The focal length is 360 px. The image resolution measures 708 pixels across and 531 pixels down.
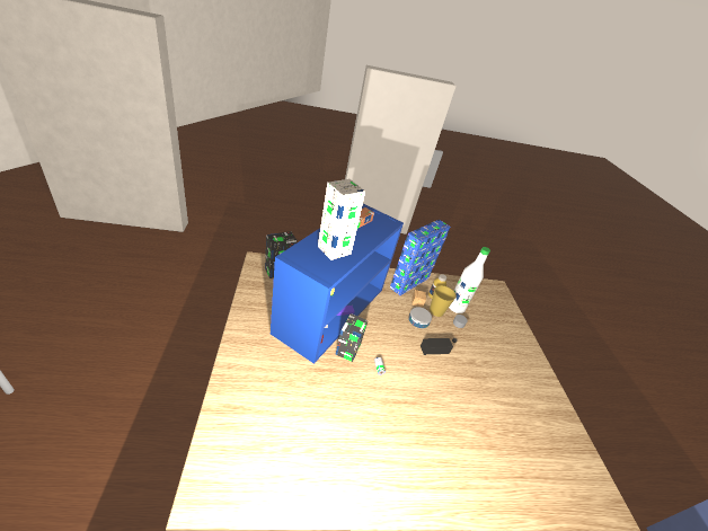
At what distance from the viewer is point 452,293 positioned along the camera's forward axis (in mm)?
1425

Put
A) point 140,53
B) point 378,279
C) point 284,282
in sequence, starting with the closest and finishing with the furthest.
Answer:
1. point 284,282
2. point 378,279
3. point 140,53

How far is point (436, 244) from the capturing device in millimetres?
1454

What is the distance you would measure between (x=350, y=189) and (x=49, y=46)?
1951mm

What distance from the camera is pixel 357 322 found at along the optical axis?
1.171 m

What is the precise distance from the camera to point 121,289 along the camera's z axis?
2.050 metres

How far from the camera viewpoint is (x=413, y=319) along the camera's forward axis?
1368mm

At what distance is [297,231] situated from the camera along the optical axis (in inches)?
110.14

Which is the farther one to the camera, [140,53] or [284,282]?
[140,53]

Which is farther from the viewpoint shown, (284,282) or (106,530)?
(106,530)

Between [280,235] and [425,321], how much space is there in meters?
0.639

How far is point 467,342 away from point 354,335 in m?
0.493

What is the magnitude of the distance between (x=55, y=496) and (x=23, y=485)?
0.128 meters

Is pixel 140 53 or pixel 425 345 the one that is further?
pixel 140 53

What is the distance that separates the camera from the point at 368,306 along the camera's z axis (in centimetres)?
141.9

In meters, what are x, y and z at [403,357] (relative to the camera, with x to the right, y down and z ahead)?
(0.169, 0.320, 1.255)

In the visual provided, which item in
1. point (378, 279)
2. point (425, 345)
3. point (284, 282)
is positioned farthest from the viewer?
point (378, 279)

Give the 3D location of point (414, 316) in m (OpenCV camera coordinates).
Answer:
(0.228, 0.192, 1.373)

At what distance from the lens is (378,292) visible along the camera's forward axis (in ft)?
4.811

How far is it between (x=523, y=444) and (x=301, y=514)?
2.218 ft

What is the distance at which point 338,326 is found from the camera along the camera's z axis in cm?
128.9

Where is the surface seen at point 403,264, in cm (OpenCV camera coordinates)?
(19.2, -0.4, 142.6)

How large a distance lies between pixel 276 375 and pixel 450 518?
0.593 meters
